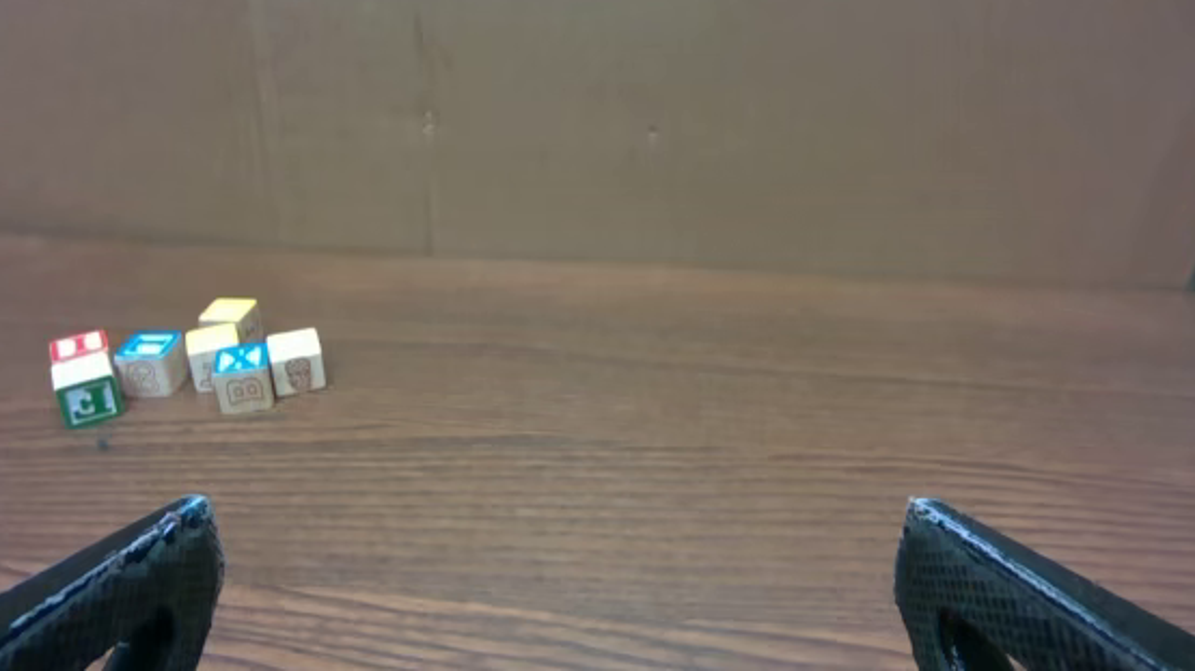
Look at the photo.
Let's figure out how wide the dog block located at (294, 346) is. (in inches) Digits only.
1.2

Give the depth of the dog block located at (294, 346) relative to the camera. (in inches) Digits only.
17.4

